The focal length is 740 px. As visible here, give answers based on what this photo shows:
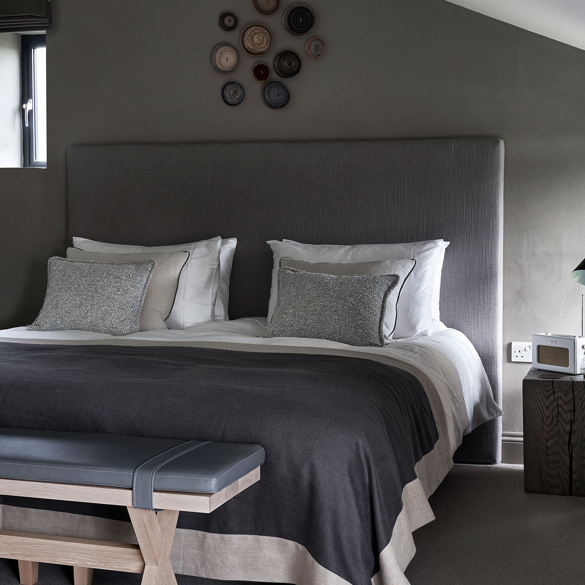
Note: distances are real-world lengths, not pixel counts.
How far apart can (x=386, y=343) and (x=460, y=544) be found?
0.84 metres

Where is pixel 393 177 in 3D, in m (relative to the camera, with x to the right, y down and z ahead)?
(0.50, -0.56, 3.69)

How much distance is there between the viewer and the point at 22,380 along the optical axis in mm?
2149

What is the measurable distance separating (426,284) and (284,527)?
1.79 meters

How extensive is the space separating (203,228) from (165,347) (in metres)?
1.26

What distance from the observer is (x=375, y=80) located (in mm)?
3781

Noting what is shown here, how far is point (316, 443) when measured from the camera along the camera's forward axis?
1.78 meters

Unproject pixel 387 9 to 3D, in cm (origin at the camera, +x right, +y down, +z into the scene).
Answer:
(47, -140, 375)

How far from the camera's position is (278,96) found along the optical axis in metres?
3.90

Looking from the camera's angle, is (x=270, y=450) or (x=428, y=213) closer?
(x=270, y=450)

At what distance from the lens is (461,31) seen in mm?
3677

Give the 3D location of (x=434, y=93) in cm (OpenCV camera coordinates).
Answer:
(70, -98, 373)

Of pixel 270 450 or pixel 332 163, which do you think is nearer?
pixel 270 450

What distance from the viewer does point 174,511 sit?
5.53 feet

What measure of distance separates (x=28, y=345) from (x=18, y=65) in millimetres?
2228

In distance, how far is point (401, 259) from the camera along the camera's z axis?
3.40m

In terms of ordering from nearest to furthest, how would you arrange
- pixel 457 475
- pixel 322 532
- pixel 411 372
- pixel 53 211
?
pixel 322 532 < pixel 411 372 < pixel 457 475 < pixel 53 211

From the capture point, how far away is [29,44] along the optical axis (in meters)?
4.36

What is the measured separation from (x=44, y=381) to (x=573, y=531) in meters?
1.87

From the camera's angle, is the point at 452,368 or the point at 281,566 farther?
the point at 452,368

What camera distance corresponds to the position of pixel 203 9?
3968 mm

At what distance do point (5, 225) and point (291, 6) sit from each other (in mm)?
1986

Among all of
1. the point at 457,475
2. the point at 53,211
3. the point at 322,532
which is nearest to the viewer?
the point at 322,532
